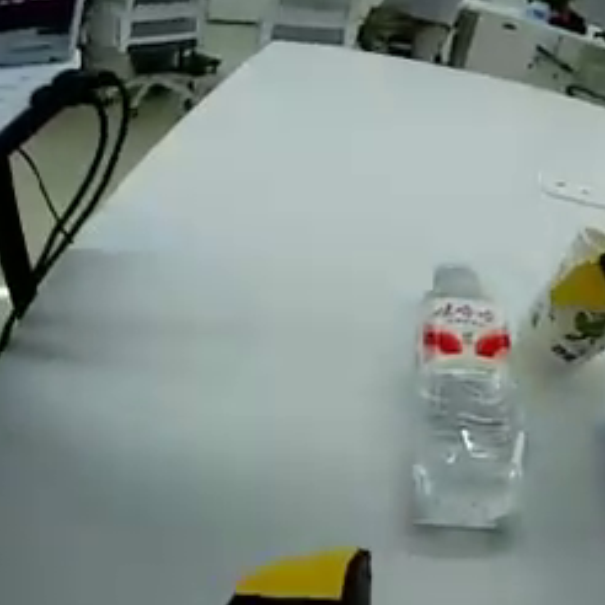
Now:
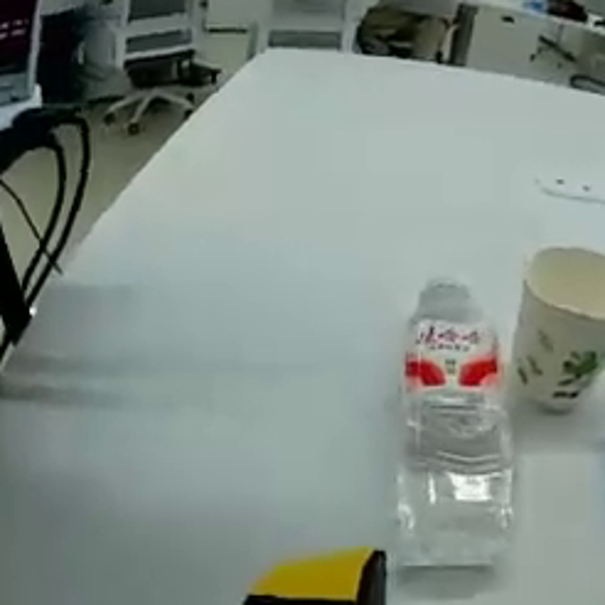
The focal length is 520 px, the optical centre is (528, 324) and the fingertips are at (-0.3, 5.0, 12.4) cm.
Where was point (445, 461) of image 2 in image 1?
[463, 422]
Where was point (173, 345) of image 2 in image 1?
[189, 311]
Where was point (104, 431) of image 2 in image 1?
[116, 390]
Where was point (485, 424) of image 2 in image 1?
[499, 393]
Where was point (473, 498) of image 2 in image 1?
[487, 460]
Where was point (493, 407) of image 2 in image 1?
[505, 378]
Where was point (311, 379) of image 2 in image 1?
[323, 351]
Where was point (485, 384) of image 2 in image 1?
[499, 357]
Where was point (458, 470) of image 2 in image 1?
[473, 433]
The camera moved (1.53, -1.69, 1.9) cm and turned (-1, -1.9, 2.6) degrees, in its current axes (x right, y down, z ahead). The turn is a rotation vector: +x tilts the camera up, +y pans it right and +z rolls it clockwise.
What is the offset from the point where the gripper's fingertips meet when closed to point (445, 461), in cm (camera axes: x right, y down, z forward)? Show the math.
Same point in image 1: (463, 422)
Lens distortion: small
Without the rotation = (463, 422) rotated by (1, 1.9, -2.6) degrees = (485, 415)
Shift in y = 415 - 461 = -46 px
Pixels from centre = 415 - 324 = 91 px
Depth = (focal length * move down - pixels from centre * move ahead) / shift = (520 * (-1.69) - 91 * 1.9) / (-46) = (-878.8 - 172.9) / (-46) = -1051.7 / (-46) = 22.9 cm
Right of the camera ≈ -3.7 cm
Down from the camera ≈ 6.2 cm
Offset = (right, down, depth) - fingertips = (-3.7, 6.2, 22.9) - (-0.3, 5.0, 12.4) = (-3.4, 1.2, 10.5) cm
Is that point where the fingertips would close? no
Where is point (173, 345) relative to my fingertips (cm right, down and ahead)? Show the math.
Same point in image 1: (189, 311)
Lens distortion: too large to triangulate
Depth by eye ≈ 27.1 cm
Right of the camera ≈ -22.3 cm
Down from the camera ≈ 1.3 cm
Offset = (right, down, depth) - fingertips = (-22.3, 1.3, 27.1) - (-0.3, 5.0, 12.4) = (-22.0, -3.7, 14.7) cm
Is that point where the fingertips would close? no
